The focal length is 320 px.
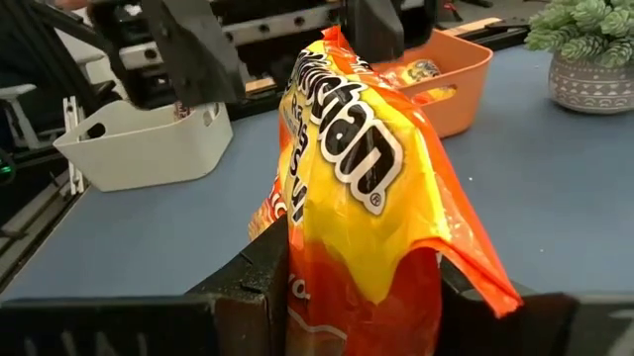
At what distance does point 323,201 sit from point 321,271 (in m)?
0.02

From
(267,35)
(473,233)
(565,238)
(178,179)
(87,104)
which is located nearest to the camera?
(473,233)

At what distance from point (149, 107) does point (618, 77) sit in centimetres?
37.8

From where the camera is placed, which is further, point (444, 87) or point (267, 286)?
point (444, 87)

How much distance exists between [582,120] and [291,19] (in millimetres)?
319

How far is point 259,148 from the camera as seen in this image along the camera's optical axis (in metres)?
0.44

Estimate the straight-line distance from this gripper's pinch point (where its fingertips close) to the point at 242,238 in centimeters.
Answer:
20.8

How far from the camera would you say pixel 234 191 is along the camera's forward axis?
36.5cm

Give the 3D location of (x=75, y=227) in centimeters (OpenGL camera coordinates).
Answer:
(-28.3, -6.2, -38.0)

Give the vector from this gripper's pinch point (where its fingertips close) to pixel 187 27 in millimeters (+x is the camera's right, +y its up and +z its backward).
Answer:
(-64, 81, -26)

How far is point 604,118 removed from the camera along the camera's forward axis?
0.32m

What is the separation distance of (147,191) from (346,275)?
0.41 metres

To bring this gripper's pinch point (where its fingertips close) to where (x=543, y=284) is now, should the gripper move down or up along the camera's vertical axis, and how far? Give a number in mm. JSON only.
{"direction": "down", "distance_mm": 50}

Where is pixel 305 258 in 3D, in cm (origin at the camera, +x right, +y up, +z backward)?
(-0.2, -2.1, -8.1)

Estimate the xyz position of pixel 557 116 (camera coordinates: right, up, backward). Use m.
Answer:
(0.255, 0.062, -0.336)

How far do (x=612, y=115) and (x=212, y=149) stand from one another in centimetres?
43.7

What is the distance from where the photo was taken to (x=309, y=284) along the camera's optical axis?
8.0cm

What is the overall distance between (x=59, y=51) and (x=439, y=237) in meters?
0.58

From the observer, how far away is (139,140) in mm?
367

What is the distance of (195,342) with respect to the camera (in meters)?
0.04

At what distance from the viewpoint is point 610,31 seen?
25.8 centimetres

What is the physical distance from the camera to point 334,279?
2.99 inches

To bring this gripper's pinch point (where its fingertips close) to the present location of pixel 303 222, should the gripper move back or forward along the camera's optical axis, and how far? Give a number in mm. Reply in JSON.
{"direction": "back", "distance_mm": 25}

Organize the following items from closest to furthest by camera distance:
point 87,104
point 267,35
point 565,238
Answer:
point 267,35 → point 565,238 → point 87,104

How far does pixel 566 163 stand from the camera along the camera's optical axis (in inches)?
10.95

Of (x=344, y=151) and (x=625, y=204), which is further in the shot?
(x=625, y=204)
